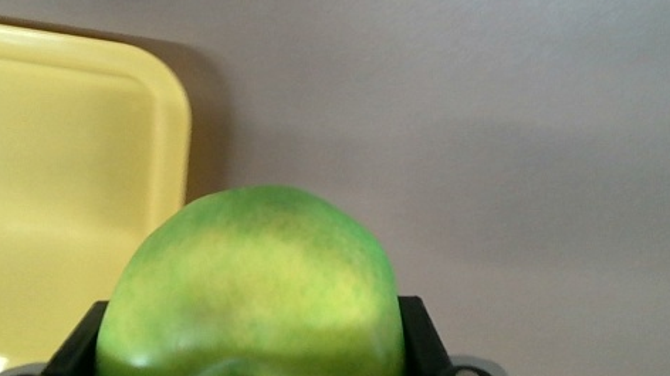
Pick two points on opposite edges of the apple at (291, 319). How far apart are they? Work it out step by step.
True size ≈ 6.9 cm
Edge pixels: (102, 319), (399, 319)
Apparent size = 399 - 102 = 297 px
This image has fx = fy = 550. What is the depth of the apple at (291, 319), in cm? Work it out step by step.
Distance from the camera = focal length * true size / apparent size = 550 * 6.9 / 297 = 12.8 cm
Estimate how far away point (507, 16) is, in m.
0.275
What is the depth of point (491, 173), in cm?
29.8
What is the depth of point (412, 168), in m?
0.300
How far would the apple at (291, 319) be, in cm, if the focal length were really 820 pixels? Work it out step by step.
Distance from the camera = focal length * true size / apparent size = 820 * 6.9 / 297 = 19.1 cm
